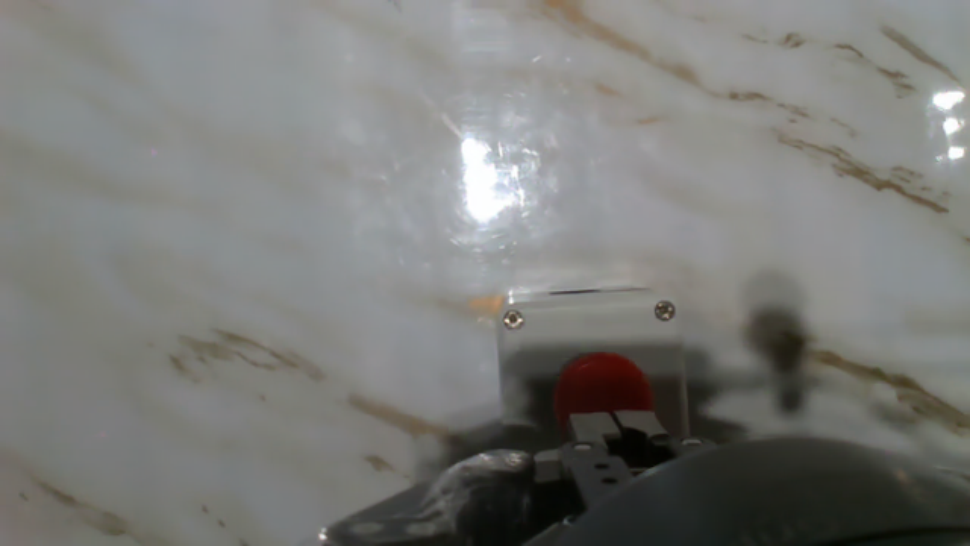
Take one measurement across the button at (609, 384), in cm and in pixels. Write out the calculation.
Actual size: about 3.2 cm
Edge pixels: (554, 397), (644, 376)
Size in pixels = sqrt((644 - 554)^2 + (397 - 376)^2) = 92 px
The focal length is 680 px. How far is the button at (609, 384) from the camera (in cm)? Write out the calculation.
Distance = focal length * actual size / size in pixels = 680 * 3.2 / 92 = 23.7 cm
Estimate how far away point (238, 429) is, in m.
0.336
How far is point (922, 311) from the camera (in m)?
0.331
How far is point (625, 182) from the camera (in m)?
0.331
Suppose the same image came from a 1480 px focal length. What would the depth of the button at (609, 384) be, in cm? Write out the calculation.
Distance = focal length * actual size / size in pixels = 1480 * 3.2 / 92 = 51.5 cm
